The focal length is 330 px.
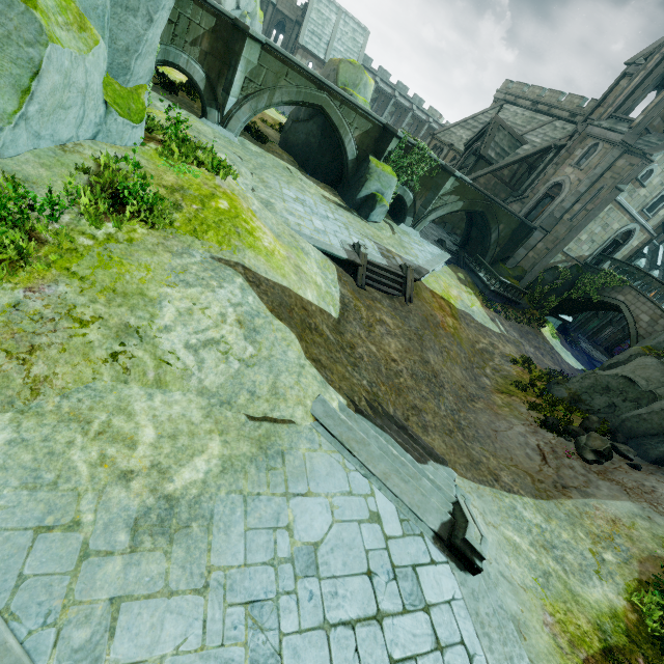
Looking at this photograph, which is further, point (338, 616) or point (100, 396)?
point (100, 396)

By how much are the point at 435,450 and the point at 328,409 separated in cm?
425

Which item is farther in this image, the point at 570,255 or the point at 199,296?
the point at 570,255

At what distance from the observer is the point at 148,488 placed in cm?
449

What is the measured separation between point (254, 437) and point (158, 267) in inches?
155

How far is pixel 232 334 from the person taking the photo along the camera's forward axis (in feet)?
22.2

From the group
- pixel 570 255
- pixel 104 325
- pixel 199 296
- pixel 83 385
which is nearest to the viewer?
pixel 83 385

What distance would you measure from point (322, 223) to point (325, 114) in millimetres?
7868

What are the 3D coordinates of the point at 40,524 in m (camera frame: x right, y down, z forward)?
(-3.25, 2.15, 3.71)

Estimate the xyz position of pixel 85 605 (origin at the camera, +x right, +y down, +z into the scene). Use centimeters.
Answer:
(-256, 284, 345)

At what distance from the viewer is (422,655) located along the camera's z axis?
4711 mm

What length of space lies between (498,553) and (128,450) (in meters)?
8.18

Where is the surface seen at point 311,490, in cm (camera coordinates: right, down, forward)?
(-35, 271, 569)

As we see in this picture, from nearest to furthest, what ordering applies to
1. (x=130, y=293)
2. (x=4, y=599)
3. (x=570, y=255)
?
(x=4, y=599)
(x=130, y=293)
(x=570, y=255)

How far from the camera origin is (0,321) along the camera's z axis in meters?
4.76

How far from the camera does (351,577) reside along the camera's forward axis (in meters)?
4.99

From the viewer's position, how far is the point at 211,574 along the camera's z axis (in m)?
4.16

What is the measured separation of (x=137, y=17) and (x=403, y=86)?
2290 inches

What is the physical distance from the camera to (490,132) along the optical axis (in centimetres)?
3067

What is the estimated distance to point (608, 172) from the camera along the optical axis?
25.1m

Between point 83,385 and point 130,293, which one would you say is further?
point 130,293

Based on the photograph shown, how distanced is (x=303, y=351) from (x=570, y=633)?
8.21 meters

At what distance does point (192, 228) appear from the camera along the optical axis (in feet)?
26.7
